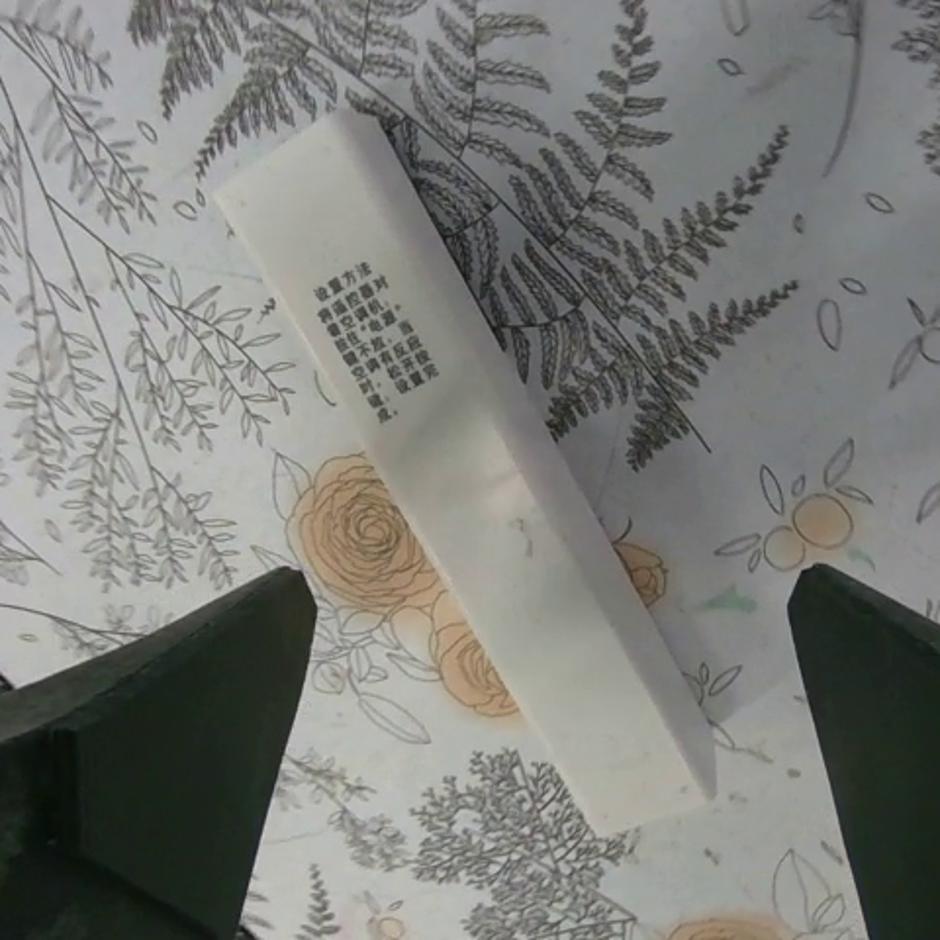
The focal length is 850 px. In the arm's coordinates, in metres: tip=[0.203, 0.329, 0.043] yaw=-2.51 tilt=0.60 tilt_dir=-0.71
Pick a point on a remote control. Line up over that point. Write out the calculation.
Remote control: pixel (470, 470)
Where the gripper would land: (561, 555)
Offset right in the picture ≈ -0.018 m
Offset up in the picture ≈ 0.017 m
Picture right, in the arm's axes = (cos(yaw), sin(yaw)) = (cos(-2.51), sin(-2.51)) = (-0.807, -0.590)
Picture up, in the arm's axes = (-sin(yaw), cos(yaw)) = (0.590, -0.807)
Move = offset right · picture right + offset up · picture up = -0.018 · (-0.807, -0.590) + 0.017 · (0.590, -0.807) = (0.025, -0.003) m
Goal = tip + move = (0.203, 0.329) + (0.025, -0.003) = (0.228, 0.326) m
Length of the move = √(0.025² + (-0.003)²) = 0.025 m
Already lined up (within 0.02 m)? 0.025 ≥ 0.02, so no
